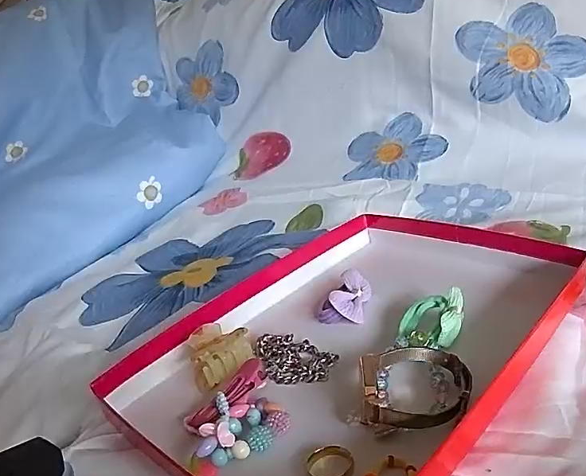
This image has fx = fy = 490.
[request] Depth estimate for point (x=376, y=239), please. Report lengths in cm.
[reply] roughly 44.7 centimetres
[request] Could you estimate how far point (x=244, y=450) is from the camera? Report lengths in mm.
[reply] roughly 228 millimetres
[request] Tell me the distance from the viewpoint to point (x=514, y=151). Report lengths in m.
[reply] roughly 0.588 metres
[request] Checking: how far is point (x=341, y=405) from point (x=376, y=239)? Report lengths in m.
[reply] roughly 0.220 metres
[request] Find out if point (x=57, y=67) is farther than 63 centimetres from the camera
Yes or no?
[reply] yes
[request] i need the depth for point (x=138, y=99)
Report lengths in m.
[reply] roughly 0.936 metres
